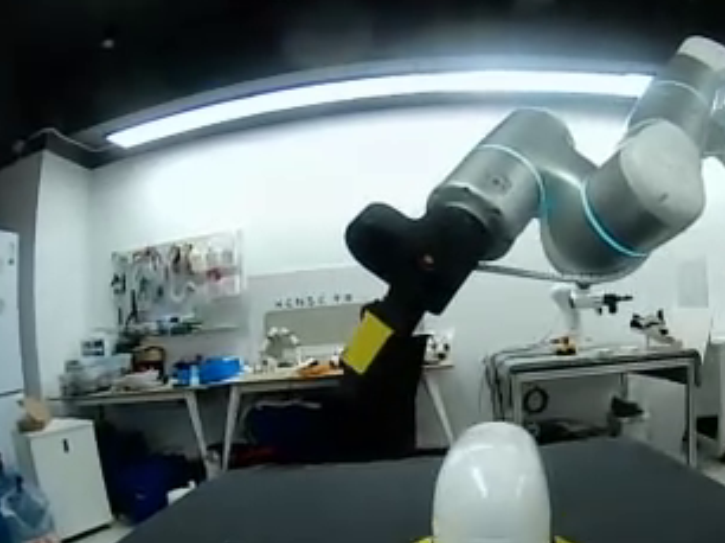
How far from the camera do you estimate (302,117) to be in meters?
3.538

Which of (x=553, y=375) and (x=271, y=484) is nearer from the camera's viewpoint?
(x=271, y=484)

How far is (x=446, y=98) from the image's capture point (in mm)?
3368

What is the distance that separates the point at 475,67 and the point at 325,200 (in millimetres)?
1294

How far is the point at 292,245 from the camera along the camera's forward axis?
338.1cm

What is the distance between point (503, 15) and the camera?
3.040m

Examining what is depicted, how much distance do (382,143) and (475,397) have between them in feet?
5.935

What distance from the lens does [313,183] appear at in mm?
3431

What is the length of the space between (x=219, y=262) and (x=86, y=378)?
1220mm

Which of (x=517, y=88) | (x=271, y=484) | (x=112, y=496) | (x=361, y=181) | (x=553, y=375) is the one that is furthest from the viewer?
(x=361, y=181)

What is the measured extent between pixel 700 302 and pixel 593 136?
4.588 feet

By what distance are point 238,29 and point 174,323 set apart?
209.6cm

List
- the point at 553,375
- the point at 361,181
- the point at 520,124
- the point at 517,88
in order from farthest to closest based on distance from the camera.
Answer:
1. the point at 361,181
2. the point at 517,88
3. the point at 553,375
4. the point at 520,124

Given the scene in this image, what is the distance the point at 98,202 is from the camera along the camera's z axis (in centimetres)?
378.7

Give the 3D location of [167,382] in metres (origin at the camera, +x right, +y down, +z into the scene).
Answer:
(-1.274, 0.637, 2.968)

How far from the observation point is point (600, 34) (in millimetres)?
2901

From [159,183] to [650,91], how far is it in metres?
3.758

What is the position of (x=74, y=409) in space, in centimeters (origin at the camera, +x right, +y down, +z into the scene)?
(-212.1, 82.9, 305.8)

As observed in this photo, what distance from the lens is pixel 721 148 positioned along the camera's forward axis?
564 millimetres

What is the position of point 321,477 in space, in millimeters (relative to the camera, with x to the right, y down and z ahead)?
(-70, 289, 677)

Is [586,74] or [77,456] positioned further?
[586,74]

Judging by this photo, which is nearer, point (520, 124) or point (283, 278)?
point (520, 124)

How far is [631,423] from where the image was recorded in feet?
8.252
